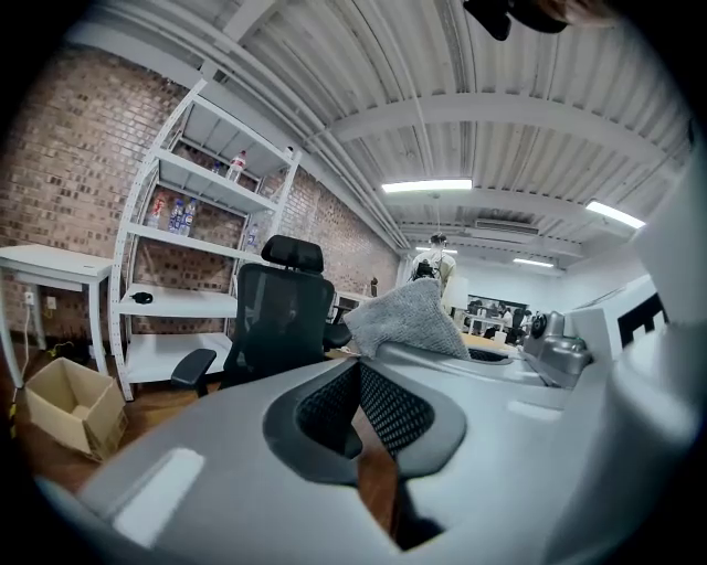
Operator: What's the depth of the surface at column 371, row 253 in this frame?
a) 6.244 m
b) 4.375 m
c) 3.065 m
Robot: b
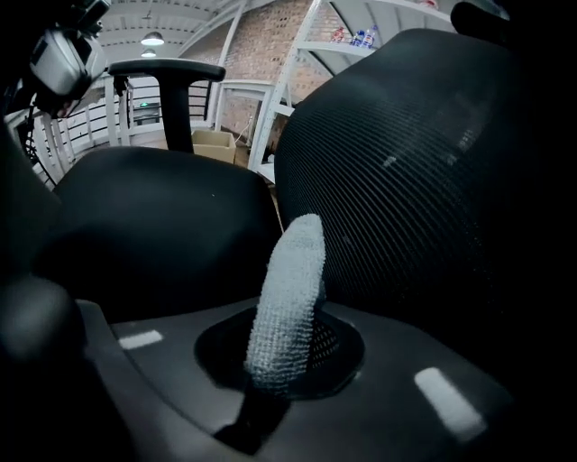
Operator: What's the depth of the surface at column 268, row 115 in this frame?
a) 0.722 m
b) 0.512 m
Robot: a
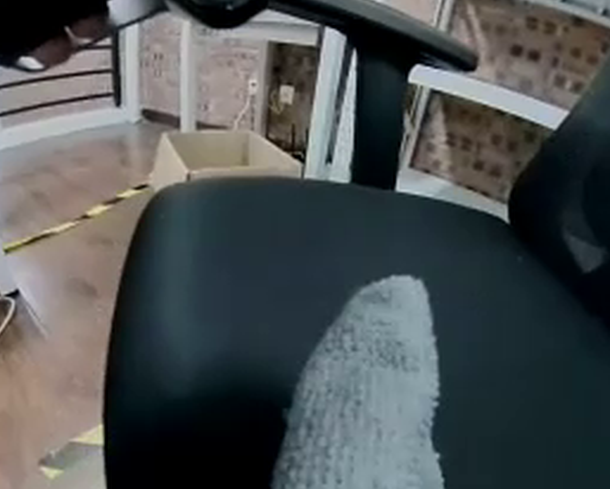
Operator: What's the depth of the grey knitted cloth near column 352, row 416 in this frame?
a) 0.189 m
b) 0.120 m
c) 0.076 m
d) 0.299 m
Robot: c
